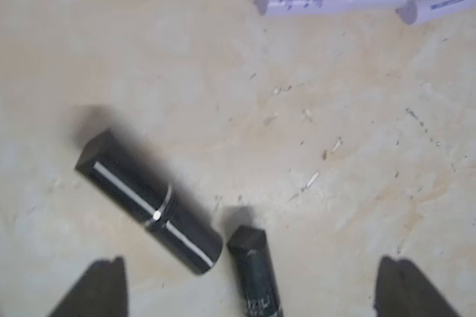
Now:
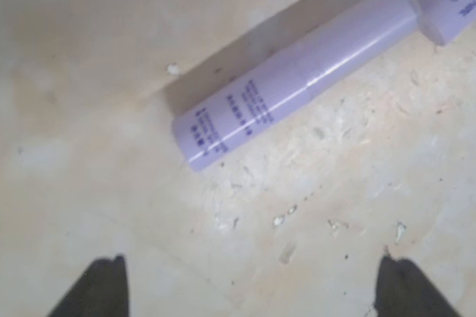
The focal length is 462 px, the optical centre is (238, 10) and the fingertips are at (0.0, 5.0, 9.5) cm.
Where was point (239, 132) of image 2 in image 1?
[303, 4]
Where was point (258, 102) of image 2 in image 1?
out of view
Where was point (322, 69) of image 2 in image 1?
out of view
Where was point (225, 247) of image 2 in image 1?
[238, 90]
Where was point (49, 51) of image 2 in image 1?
out of view
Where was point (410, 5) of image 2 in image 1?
out of view
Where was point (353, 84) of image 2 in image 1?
[354, 26]
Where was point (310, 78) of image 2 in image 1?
out of view
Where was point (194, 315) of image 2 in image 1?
[198, 128]
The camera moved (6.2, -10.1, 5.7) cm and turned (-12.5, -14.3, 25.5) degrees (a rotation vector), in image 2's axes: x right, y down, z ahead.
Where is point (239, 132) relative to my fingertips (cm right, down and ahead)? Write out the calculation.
Same point in image 1: (303, 4)
Lens distortion: small
With the camera's turn undone = (303, 4) rotated by (12.5, 14.3, -25.5) degrees = (395, -158)
Disparity in y = -158 − 132 = -290 px
Pixels from centre = -158 − 10 = -168 px
Depth = (focal length × move down − pixels from centre × move ahead) / disparity = (462 × (-10.1) − (-168) × 5.7) / (-290) = (-4666.2 − (-957.6)) / (-290) = -3708.6 / (-290) = 12.8 cm
Right of the camera ≈ 0.0 cm
Down from the camera ≈ 3.2 cm
Offset = (right, down, depth) − fingertips = (0.0, 3.2, 12.8) − (0.0, 5.0, 9.5) = (0.0, -1.8, 3.3) cm
Is that point where the fingertips would close? no
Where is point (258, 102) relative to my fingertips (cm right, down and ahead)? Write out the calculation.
Same point in image 1: out of view, so can't triangulate
Estimated depth ≈ 13.0 cm
Right of the camera ≈ 0.6 cm
Down from the camera ≈ 2.4 cm
Offset = (right, down, depth) − fingertips = (0.6, 2.4, 13.0) − (0.0, 5.0, 9.5) = (0.6, -2.6, 3.5) cm
Is that point where the fingertips would close? no
